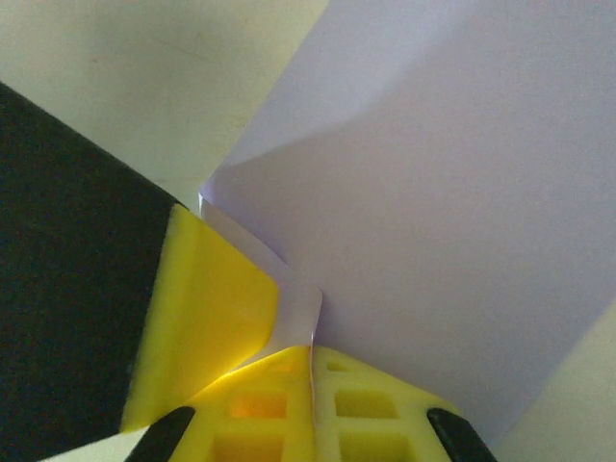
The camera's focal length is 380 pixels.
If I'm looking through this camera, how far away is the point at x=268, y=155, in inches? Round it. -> Depth: 4 inches.
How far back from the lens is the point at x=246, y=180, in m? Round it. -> The depth is 0.11 metres.
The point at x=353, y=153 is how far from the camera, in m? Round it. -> Maybe 0.10 metres.
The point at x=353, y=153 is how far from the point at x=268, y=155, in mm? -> About 25 millimetres.
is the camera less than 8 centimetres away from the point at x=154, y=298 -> Yep.
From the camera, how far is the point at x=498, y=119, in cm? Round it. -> Around 9 centimetres.
